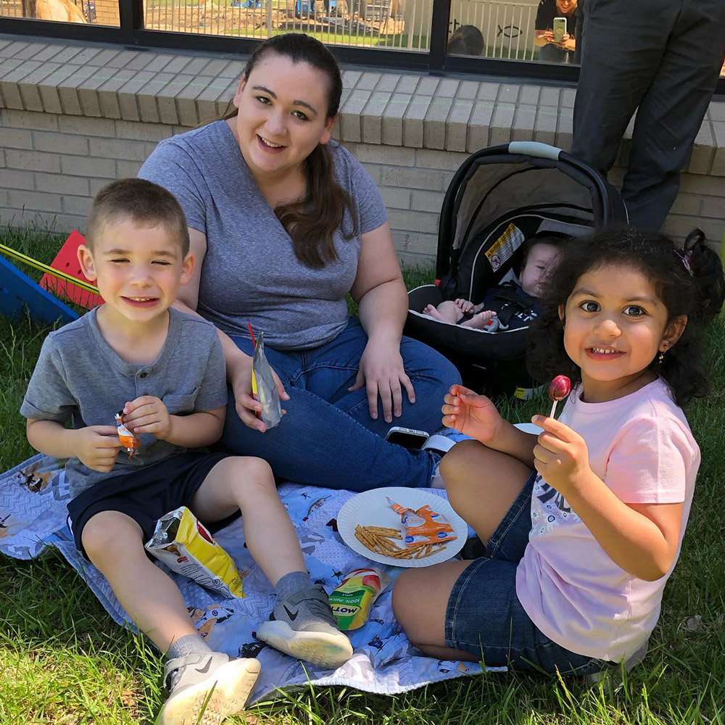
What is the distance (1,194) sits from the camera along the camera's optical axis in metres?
4.98

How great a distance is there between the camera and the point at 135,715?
1942 millimetres

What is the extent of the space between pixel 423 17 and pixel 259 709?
156 inches

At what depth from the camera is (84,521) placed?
7.52 feet

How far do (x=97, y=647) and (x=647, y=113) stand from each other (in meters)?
3.32

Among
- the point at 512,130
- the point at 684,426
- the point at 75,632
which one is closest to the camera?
the point at 684,426

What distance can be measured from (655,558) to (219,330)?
1537mm

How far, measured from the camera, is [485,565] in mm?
2146

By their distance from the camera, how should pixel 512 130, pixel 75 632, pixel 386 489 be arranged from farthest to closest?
pixel 512 130, pixel 386 489, pixel 75 632

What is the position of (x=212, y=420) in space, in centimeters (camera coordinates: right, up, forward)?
(-44, -17, 253)

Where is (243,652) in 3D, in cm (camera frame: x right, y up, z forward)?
(-30, -73, 214)

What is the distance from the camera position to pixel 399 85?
4.70 metres

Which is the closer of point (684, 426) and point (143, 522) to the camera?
point (684, 426)

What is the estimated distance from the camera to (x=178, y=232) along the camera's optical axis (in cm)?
234

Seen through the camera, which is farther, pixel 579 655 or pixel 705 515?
pixel 705 515

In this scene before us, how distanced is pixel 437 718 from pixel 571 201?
2607 millimetres

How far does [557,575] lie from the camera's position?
1959 mm

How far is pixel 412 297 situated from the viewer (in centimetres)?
373

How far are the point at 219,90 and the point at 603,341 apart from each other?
3.40 metres

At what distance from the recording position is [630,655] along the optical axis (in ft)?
6.58

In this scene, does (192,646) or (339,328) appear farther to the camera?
(339,328)

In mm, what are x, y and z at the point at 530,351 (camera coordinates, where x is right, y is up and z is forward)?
(459, 31, 2334)

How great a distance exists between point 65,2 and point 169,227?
352cm
